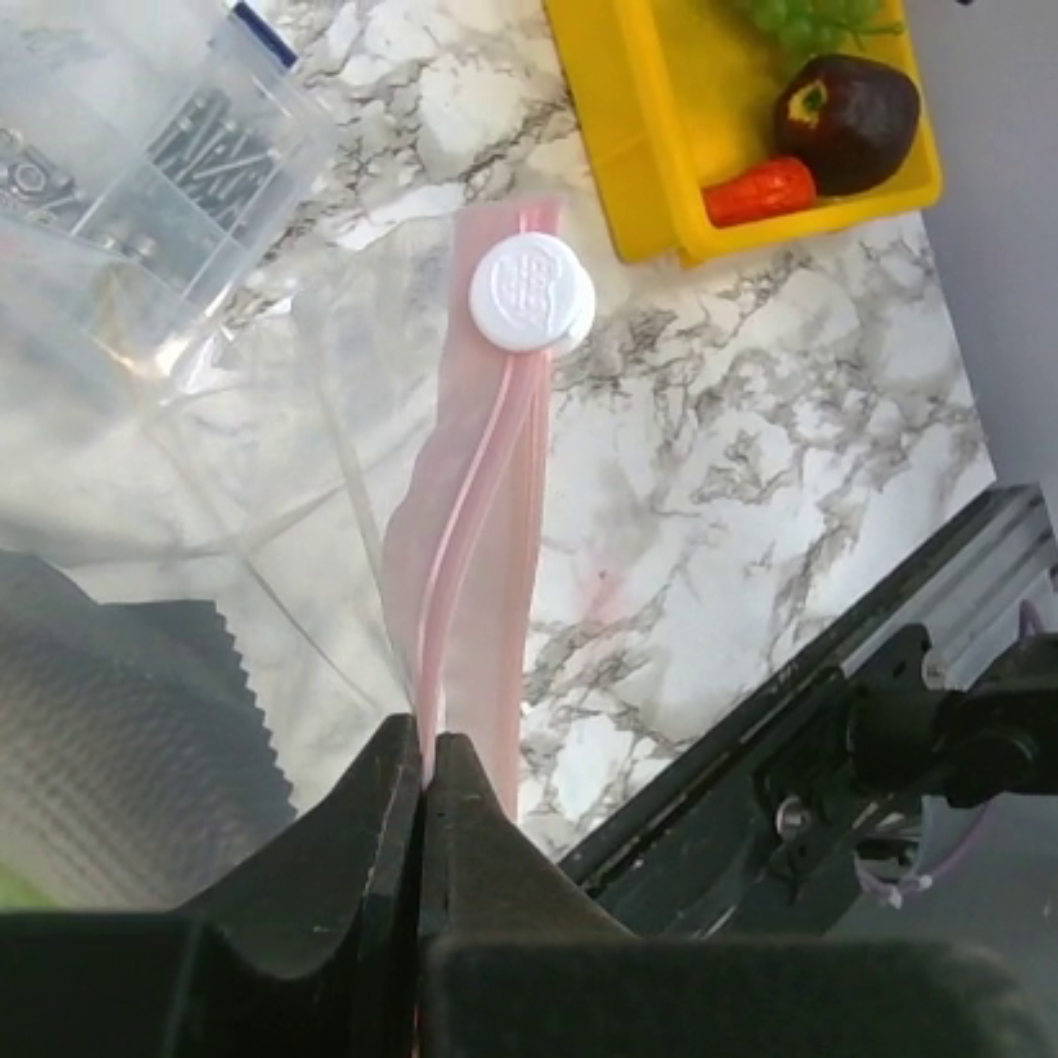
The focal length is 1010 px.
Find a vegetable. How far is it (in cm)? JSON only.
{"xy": [850, 114], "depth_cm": 54.4}
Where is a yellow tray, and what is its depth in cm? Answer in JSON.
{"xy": [673, 114], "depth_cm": 45.5}
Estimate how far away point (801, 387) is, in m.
0.609
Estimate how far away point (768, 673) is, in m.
0.576
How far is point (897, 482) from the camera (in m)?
0.669
